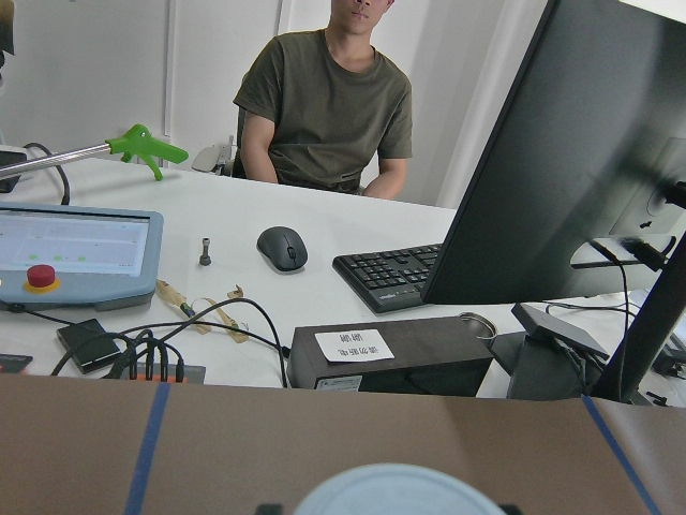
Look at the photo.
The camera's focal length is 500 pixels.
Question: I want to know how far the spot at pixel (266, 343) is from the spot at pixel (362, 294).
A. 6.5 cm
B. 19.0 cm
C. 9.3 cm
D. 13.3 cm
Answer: B. 19.0 cm

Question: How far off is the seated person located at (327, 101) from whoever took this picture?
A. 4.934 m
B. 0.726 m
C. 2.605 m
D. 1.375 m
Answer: D. 1.375 m

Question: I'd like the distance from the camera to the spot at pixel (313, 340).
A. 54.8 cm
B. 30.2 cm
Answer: A. 54.8 cm

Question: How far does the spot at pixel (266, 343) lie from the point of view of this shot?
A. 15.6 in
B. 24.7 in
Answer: B. 24.7 in

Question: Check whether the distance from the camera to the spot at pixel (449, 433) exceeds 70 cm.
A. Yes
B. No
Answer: B. No

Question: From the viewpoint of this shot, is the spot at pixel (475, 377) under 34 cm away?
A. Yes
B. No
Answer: B. No

